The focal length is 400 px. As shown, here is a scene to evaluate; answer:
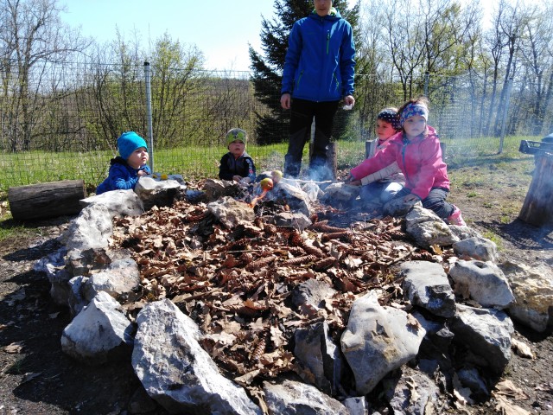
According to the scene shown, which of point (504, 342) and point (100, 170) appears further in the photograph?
point (100, 170)

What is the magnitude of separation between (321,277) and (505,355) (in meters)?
1.21

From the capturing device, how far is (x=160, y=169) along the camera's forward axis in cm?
752

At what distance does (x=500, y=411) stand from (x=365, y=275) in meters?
1.11

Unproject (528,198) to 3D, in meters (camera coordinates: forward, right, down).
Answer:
(5.55, 3.50, -0.13)

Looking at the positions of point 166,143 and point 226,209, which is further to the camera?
point 166,143

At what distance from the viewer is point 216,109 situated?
880cm

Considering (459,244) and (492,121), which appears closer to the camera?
(459,244)

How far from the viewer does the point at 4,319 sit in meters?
2.96

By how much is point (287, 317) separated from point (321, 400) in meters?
0.57

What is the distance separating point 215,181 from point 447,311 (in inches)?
108

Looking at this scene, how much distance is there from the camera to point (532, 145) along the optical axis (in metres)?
8.42

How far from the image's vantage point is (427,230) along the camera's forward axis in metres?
3.43

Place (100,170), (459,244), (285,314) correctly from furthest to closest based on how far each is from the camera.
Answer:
(100,170) > (459,244) > (285,314)

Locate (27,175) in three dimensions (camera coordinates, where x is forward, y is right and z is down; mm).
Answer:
(6648, -4143, -524)

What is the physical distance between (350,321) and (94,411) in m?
1.43

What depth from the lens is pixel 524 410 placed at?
2.22 metres

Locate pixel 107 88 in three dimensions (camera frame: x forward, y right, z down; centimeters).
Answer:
(755, -319, -224)

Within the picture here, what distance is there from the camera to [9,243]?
14.3 feet

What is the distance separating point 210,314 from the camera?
8.07ft

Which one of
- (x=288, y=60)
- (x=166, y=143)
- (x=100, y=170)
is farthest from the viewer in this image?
(x=166, y=143)

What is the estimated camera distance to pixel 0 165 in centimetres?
674

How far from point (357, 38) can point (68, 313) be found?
1397cm
